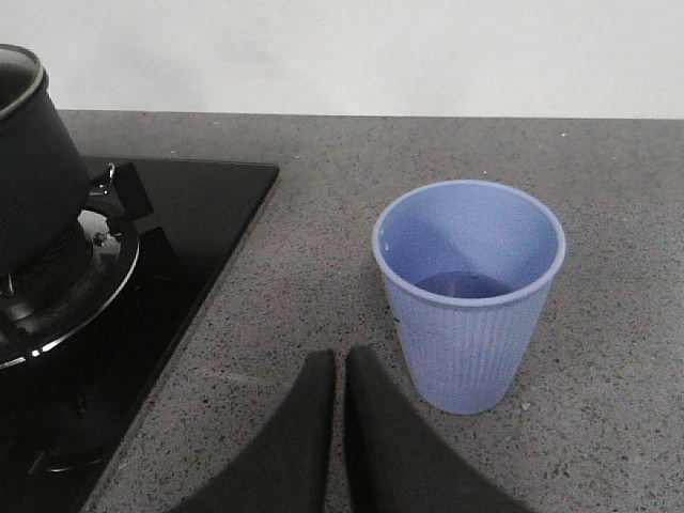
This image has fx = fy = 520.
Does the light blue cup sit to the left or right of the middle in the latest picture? Right.
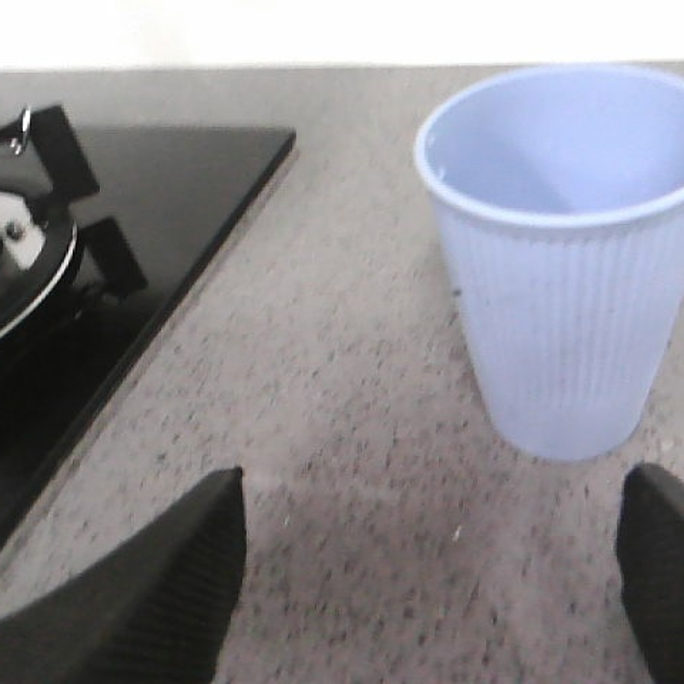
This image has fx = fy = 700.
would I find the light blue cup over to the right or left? Right.
